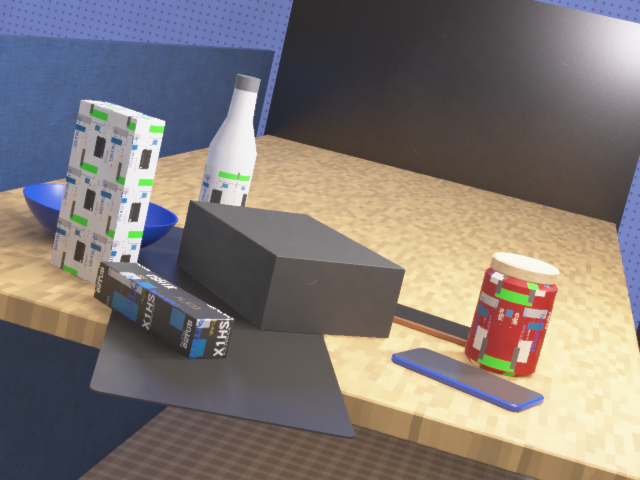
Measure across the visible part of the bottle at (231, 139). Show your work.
True span ≈ 5.0 cm
Endpoints: (215, 136), (254, 144)
Span in pixels = √((254 − 215)² + (144 − 136)²) = 40 px
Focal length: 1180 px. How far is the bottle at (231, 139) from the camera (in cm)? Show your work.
Depth = focal length × true span ÷ span in pixels = 1180 × 5.0 ÷ 40 = 147.5 cm
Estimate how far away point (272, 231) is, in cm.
132.9
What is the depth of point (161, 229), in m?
1.39
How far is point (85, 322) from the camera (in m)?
1.15
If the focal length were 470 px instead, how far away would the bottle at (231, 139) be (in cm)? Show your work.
Depth = focal length × true span ÷ span in pixels = 470 × 5.0 ÷ 40 = 58.8 cm
